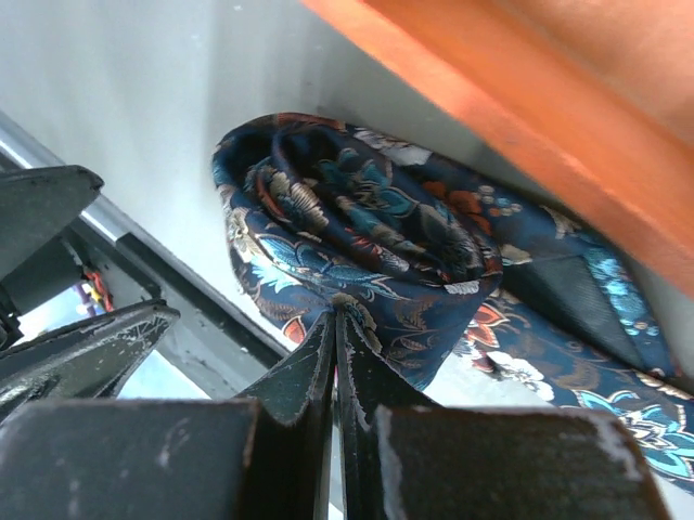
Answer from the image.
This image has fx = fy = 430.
From where the picture was taken, the coil seen at [347, 228] is about 12.1 centimetres away.
The point at [619, 274] lies at roughly 11.5 centimetres from the camera.
The point at [350, 360] and the point at [549, 270] differ in depth, and the closer of them is the point at [350, 360].
The estimated depth of the point at [99, 111] from the camera is 22.8 centimetres.
Of the point at [461, 207] and the point at [668, 53], the one farther from the camera is the point at [461, 207].
Between the coil seen at [347, 228] and the point at [99, 111], the distance is 18.7 centimetres.
